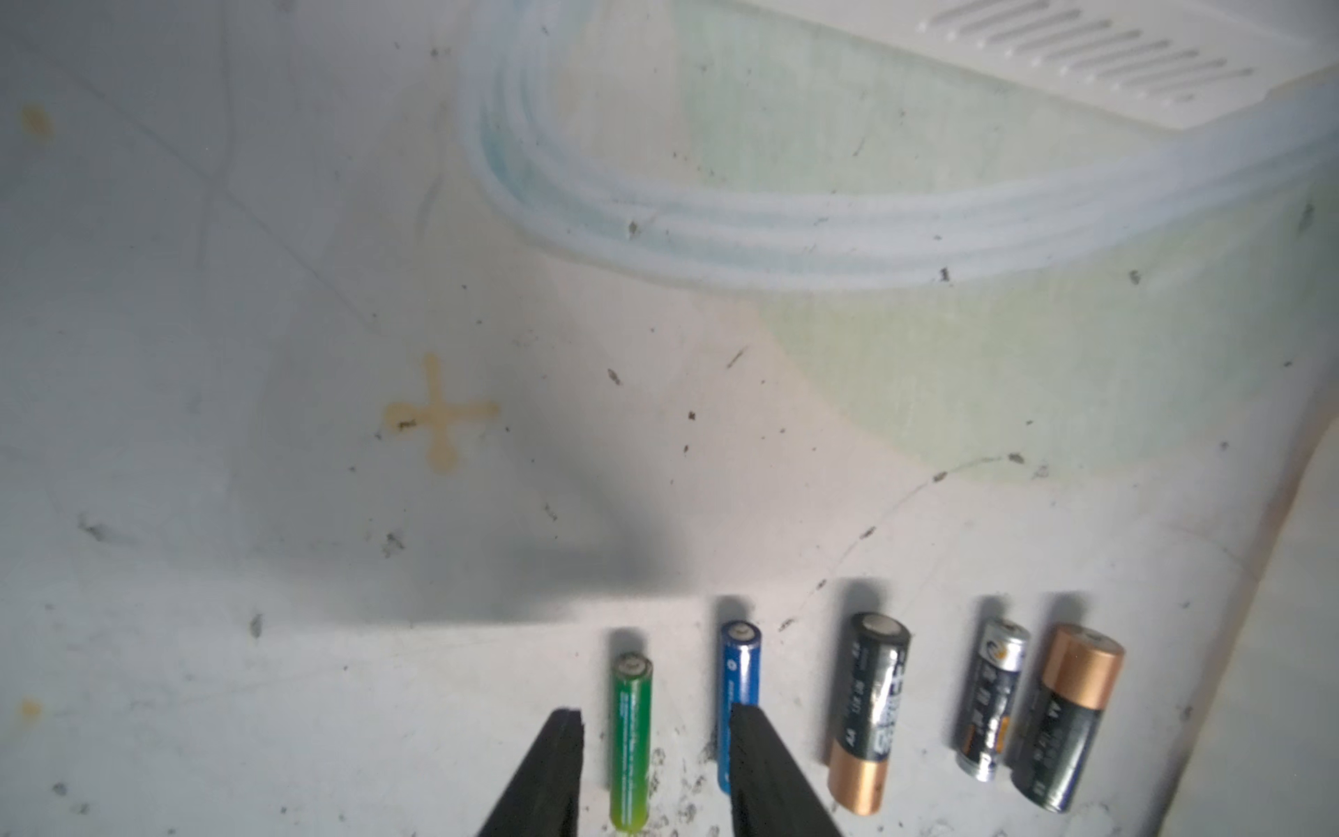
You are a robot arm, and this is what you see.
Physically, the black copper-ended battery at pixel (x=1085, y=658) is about 4.9 cm in length.
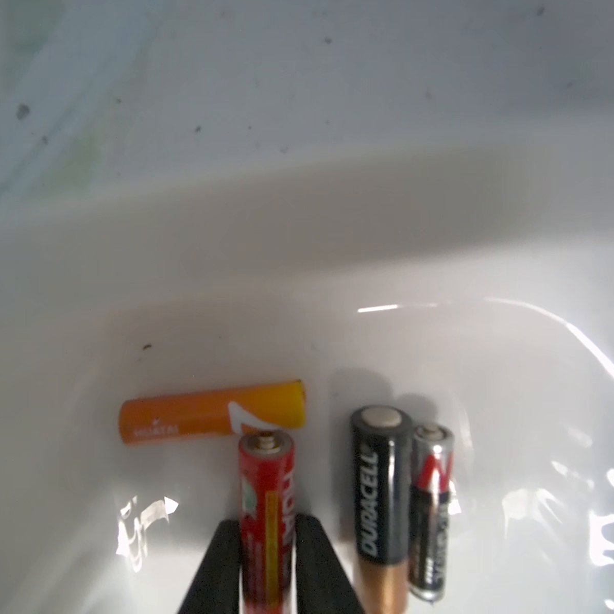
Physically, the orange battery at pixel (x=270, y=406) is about 4.3 cm in length.
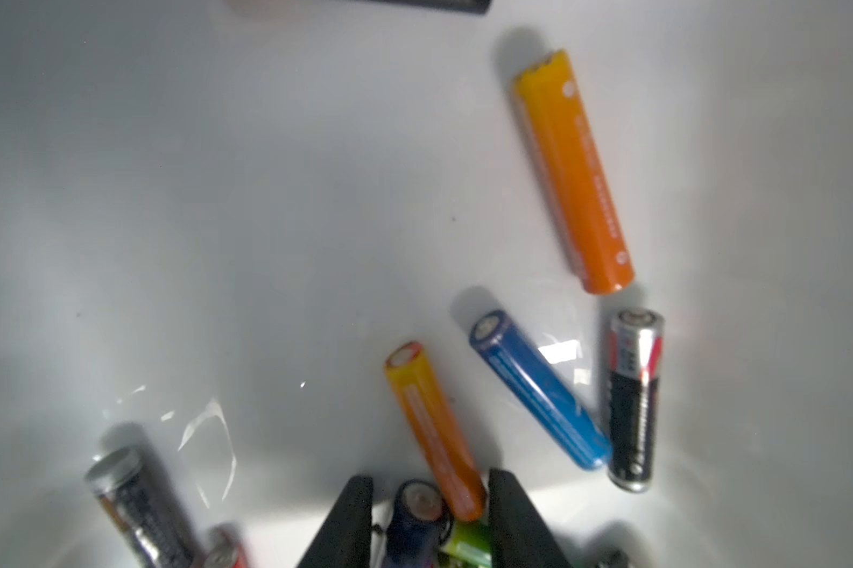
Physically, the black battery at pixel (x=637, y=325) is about 4.2 cm in length.
